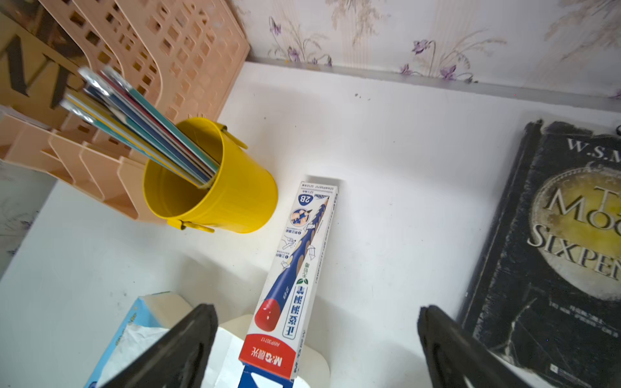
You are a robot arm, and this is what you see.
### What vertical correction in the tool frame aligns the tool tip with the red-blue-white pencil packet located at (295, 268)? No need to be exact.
Down by 3 inches.

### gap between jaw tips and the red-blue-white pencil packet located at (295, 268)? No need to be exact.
5 inches.

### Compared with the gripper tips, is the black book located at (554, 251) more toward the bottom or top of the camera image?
Top.

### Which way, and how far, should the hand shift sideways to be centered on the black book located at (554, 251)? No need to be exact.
Right by 9 inches.

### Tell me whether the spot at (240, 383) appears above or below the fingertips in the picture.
Below.

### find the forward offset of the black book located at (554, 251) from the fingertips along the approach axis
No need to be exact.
4 inches.

